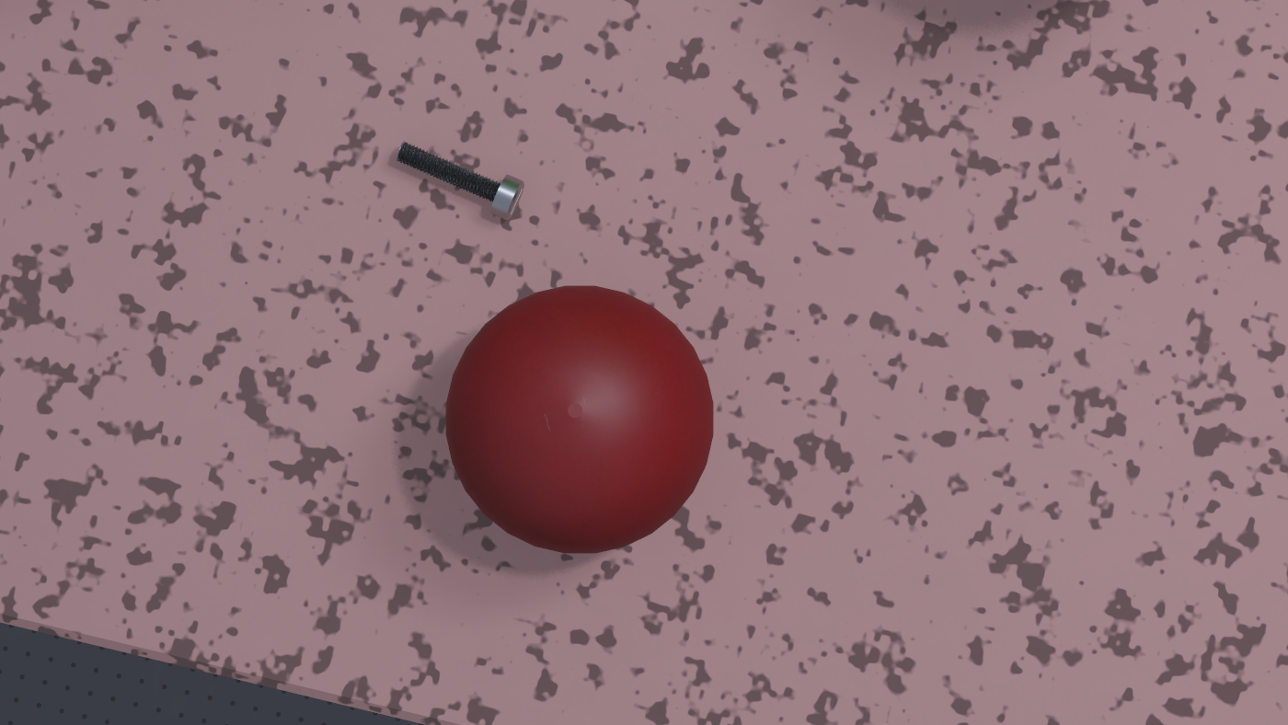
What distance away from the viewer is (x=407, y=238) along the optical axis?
0.56m

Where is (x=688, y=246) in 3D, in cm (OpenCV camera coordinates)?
(1.0, -2.6, 56.4)

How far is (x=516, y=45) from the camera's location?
0.57 meters

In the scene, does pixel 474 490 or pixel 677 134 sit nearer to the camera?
pixel 474 490

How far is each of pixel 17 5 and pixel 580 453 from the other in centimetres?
17.5

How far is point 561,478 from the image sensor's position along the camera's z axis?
1.660 feet

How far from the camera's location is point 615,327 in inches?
20.18

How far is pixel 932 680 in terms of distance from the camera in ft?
1.82

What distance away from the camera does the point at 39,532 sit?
0.56 m

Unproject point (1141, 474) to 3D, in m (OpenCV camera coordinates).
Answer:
(0.110, 0.025, 0.558)

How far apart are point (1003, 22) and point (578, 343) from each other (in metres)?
0.13

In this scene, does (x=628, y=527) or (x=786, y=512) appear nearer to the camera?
(x=628, y=527)

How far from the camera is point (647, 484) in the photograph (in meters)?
0.51

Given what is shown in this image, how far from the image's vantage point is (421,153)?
56.0cm

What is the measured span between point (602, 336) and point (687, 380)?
0.068ft

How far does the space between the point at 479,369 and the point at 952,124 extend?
0.13 meters
